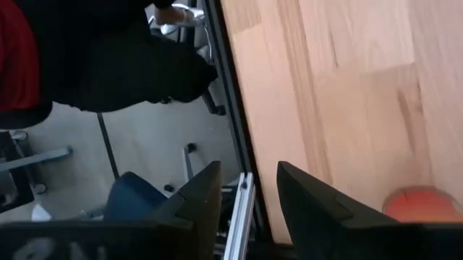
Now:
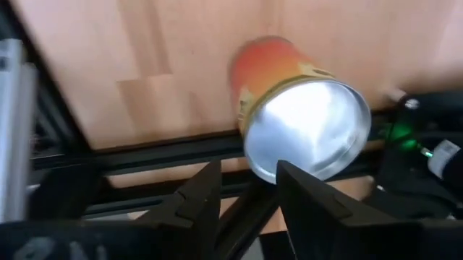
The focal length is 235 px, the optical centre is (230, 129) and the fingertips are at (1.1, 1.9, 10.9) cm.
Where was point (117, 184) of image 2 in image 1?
out of view
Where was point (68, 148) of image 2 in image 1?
[259, 235]
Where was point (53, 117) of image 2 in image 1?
[256, 214]
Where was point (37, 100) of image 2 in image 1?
[253, 204]
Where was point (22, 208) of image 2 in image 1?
out of view
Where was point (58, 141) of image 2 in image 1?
[255, 230]
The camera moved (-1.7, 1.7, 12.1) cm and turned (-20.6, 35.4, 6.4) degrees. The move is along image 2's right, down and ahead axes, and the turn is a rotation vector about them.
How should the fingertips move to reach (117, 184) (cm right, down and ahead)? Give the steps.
Same point in image 1: out of view, so can't triangulate
Depth by eye ≈ 22.6 cm
Right of the camera = (x - centre x) · depth / focal length = (117 - 230) · 22.6 / 235 = -10.9 cm
Down from the camera = (y - centre y) · depth / focal length = (184 - 129) · 22.6 / 235 = 5.3 cm
Offset = (right, down, depth) - fingertips = (-10.9, 5.3, 22.6) - (1.1, 1.9, 10.9) = (-12.0, 3.4, 11.7) cm
Between the fingers? no
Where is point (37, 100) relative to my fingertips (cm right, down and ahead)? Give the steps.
Same point in image 1: (253, 204)
Lens distortion: small
Without the rotation = (253, 204) rotated by (20.6, -35.4, -6.4) degrees = (101, 124)
Shift in x = 101 - 37 = 64 px
Pixels from centre = 101 - 230 = -129 px
Depth = (focal length · move right - pixels from centre · move ahead) / shift = (235 · (-1.7) - (-129) · 12.1) / 64 = (-399.5 - (-1560.9)) / 64 = 1161.4 / 64 = 18.1 cm
Right of the camera ≈ -15.1 cm
Down from the camera ≈ -2.3 cm
Offset = (right, down, depth) - fingertips = (-15.1, -2.3, 18.1) - (1.1, 1.9, 10.9) = (-16.2, -4.2, 7.2) cm
Between the fingers? no
